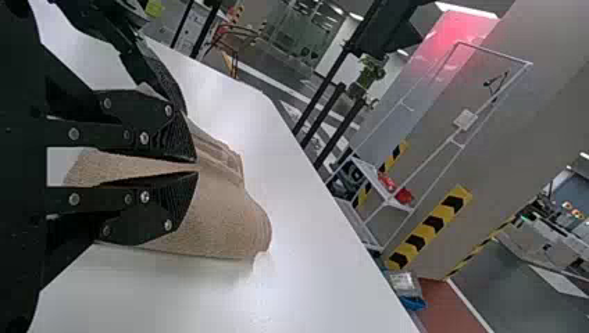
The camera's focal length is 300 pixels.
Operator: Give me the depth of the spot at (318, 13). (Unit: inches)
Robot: 340.5 in
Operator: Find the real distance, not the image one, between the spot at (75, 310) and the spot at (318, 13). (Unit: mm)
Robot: 9591 mm
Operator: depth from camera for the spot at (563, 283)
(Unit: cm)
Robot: 576.4 cm
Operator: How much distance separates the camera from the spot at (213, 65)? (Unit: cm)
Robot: 433.3 cm
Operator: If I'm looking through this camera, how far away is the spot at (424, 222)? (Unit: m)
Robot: 2.099 m
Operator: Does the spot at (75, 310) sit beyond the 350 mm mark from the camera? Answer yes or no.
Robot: no
